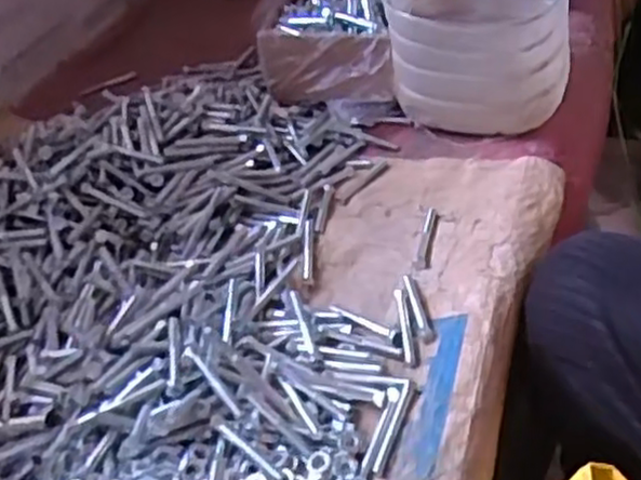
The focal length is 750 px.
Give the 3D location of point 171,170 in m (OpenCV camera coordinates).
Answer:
(-0.117, -0.060, 0.647)

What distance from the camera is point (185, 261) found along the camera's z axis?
24.27 inches

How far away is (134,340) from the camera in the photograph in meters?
0.53

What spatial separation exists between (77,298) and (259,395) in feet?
0.58

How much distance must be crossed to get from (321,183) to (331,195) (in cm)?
1.4

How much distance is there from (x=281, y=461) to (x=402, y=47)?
1.057ft

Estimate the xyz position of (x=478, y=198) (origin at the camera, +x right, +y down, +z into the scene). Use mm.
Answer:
(124, -32, 585)

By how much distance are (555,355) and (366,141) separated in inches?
10.60

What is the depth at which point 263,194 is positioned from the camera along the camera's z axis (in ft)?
2.08

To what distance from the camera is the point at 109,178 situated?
2.121ft

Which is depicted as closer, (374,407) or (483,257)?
(374,407)

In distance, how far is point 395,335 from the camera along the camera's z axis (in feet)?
1.69

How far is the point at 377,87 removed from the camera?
66.1 cm

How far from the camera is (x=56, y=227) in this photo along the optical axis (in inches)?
24.39

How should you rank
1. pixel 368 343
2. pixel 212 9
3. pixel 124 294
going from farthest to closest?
pixel 212 9, pixel 124 294, pixel 368 343

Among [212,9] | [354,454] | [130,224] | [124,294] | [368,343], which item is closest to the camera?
[354,454]

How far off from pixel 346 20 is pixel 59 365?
0.36 metres

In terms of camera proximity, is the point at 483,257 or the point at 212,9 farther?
the point at 212,9

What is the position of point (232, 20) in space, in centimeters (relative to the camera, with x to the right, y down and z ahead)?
(-9.4, -24.2, 83.4)

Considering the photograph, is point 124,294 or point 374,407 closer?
point 374,407

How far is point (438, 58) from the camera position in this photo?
0.59 m

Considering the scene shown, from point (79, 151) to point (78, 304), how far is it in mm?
149

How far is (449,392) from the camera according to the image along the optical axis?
47.4 cm
